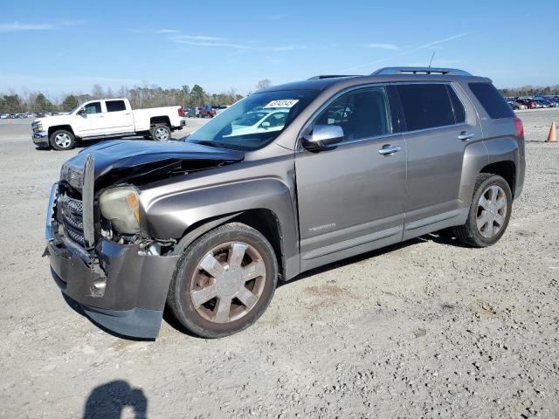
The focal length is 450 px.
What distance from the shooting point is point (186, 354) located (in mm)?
3047

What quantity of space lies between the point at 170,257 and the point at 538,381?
7.74 feet

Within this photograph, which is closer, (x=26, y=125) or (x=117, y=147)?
(x=117, y=147)

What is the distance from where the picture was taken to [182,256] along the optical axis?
297 centimetres

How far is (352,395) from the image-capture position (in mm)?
2580

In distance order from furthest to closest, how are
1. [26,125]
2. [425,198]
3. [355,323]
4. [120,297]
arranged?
[26,125]
[425,198]
[355,323]
[120,297]

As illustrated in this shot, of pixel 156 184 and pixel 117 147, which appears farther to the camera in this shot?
pixel 117 147

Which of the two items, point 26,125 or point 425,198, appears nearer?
point 425,198

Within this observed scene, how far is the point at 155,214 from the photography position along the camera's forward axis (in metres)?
2.81

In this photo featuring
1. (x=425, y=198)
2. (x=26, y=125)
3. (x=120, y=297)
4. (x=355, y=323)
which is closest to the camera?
(x=120, y=297)

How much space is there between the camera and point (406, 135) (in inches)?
160

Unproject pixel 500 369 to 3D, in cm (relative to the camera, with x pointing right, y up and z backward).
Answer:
(138, -100, -278)

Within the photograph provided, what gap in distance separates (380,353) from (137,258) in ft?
5.63

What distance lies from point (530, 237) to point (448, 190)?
1.62 meters

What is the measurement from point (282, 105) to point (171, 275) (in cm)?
180

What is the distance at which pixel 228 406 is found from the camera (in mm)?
2523

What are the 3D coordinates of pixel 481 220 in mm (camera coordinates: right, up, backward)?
(2206, -119, -4859)

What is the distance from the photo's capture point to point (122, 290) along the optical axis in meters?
2.85

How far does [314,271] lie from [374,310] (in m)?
0.95

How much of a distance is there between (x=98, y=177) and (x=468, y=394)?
263 centimetres

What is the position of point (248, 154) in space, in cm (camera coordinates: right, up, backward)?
(-23, 42, -336)

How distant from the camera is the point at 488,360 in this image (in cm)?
288

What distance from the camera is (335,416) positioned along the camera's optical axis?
95.0 inches
